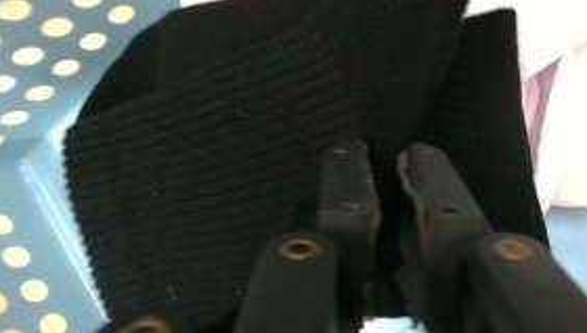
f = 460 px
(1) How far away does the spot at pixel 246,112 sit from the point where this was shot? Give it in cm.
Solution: Roughly 12.9 cm
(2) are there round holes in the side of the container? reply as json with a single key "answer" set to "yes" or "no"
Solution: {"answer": "yes"}
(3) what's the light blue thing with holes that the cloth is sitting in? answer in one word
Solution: basket
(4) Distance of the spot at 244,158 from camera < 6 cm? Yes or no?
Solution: No
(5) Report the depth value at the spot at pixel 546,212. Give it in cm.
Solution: Roughly 13.9 cm
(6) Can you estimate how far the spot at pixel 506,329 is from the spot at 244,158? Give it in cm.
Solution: Roughly 8.8 cm
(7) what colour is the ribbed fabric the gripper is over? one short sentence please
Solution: the ribbed fabric is black.
